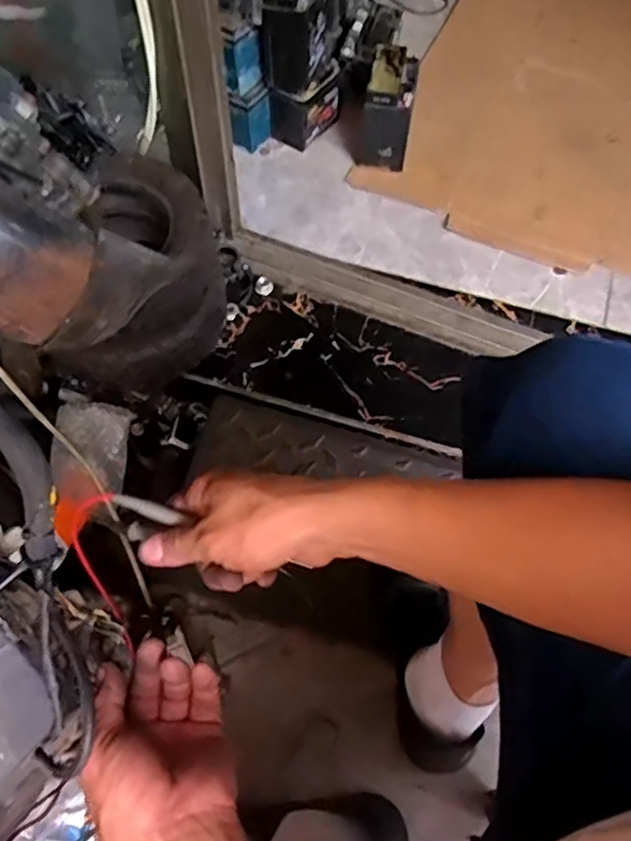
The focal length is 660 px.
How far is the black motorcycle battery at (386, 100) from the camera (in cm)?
106.8
